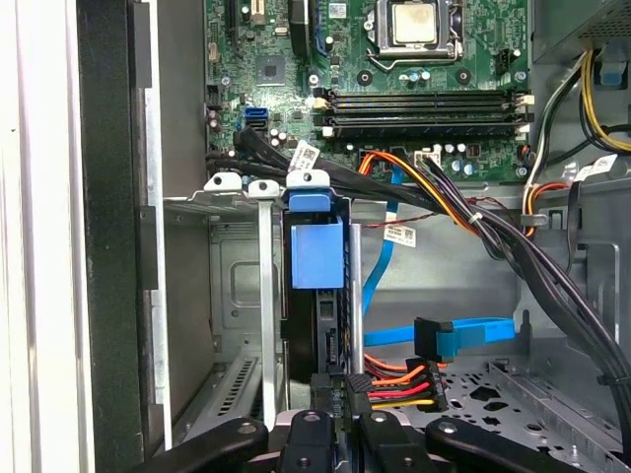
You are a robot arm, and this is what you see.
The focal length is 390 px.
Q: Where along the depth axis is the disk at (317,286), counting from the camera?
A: About 16.2 centimeters
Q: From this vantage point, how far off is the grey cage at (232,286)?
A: About 31.5 centimeters
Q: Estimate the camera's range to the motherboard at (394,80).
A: About 29.9 centimeters
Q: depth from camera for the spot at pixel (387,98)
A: About 29.3 centimeters
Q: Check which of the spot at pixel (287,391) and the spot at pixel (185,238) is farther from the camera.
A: The spot at pixel (185,238)
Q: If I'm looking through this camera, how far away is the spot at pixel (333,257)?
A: About 16.1 centimeters
